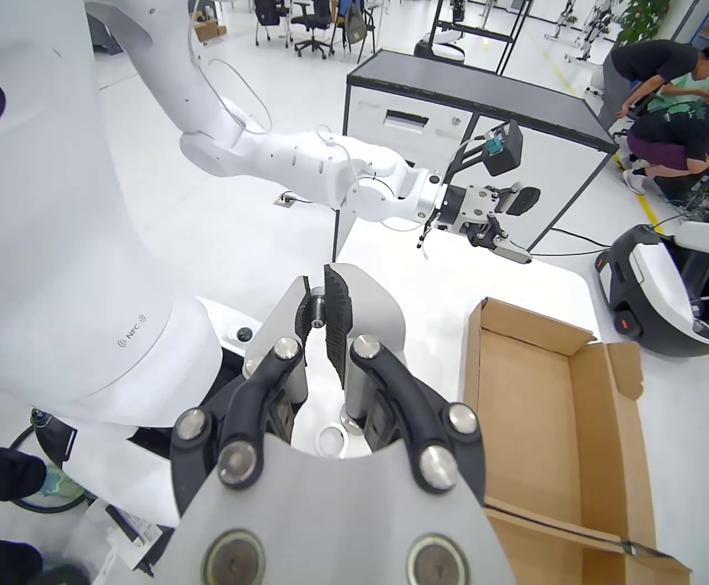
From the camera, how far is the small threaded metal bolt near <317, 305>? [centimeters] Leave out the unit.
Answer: 12.4
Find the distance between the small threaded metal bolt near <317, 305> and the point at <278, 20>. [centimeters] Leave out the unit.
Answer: 500.5
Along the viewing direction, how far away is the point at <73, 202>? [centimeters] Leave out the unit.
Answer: 20.2
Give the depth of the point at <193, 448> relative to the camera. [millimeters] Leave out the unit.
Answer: 64
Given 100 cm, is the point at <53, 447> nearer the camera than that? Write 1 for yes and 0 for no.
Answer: 1
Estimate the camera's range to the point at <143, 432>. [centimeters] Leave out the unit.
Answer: 66.6
